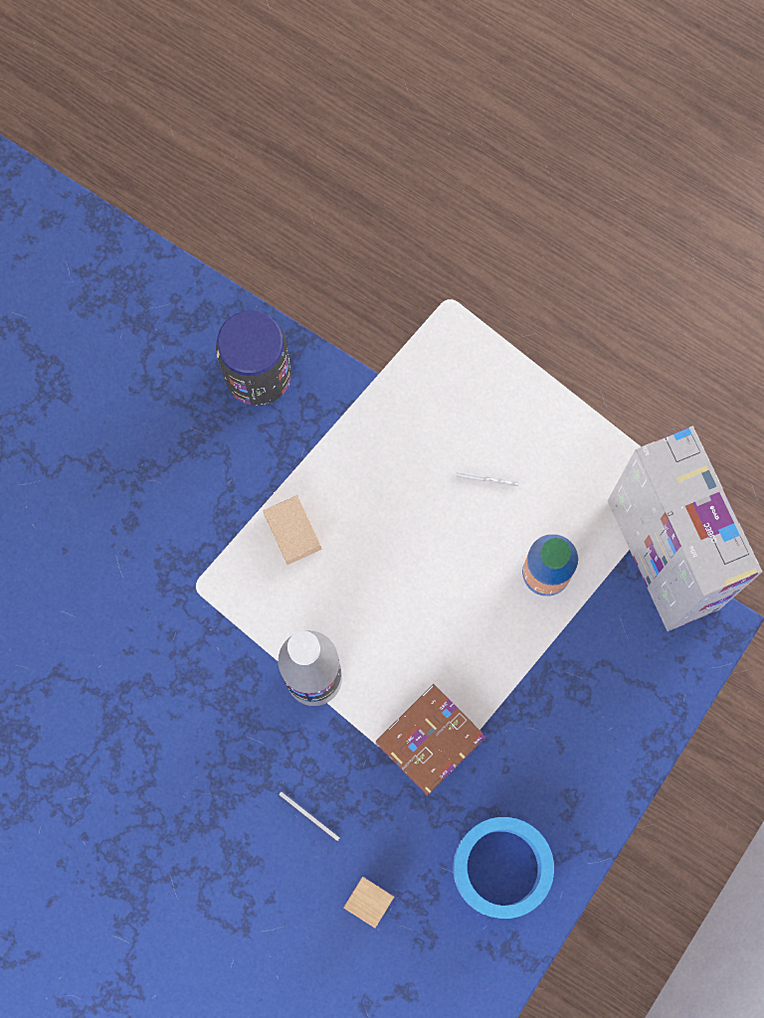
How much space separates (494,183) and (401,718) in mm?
1138

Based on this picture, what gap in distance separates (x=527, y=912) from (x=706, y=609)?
0.362m

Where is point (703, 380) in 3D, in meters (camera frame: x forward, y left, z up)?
(2.560, -0.488, 0.195)

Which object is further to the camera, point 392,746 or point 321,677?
point 392,746

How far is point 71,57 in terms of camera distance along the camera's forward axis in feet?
8.813

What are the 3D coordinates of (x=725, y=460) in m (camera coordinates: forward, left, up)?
(2.532, -0.515, 0.072)

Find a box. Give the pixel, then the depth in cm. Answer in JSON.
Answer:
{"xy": [681, 529], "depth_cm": 162.1}

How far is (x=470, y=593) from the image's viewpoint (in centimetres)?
183.0

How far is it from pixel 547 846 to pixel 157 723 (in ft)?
1.415

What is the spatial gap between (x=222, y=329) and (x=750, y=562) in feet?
1.952

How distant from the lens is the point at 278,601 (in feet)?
6.002

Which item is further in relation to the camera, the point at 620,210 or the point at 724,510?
the point at 620,210

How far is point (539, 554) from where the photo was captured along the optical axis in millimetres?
1744

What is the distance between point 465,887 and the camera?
1.714 m

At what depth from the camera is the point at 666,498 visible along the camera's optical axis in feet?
5.339

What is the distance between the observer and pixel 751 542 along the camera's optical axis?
8.214ft

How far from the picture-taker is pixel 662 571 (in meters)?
1.732

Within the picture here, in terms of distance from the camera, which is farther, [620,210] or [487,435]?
[620,210]
